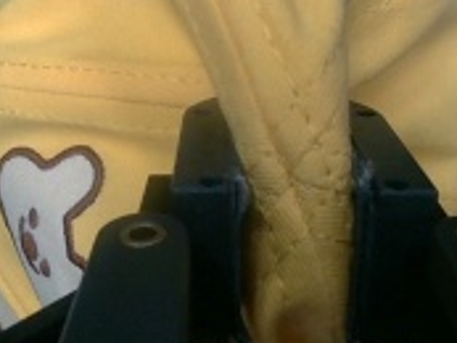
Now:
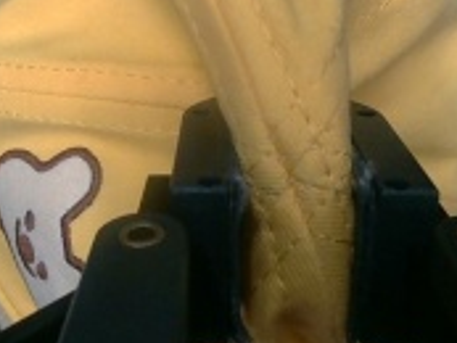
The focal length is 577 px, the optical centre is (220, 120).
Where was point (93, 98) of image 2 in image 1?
moved
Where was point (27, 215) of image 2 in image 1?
moved
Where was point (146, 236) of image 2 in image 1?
on the gripper
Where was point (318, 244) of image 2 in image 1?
moved
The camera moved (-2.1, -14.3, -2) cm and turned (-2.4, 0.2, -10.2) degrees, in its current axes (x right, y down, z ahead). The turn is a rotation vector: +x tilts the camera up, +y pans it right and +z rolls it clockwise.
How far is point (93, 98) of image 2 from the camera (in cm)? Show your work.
In image 1: it moved, so can't triangulate
Estimated depth ≈ 12.3 cm
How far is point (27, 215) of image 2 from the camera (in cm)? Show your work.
In image 1: it moved, so can't triangulate
Estimated depth ≈ 12.7 cm
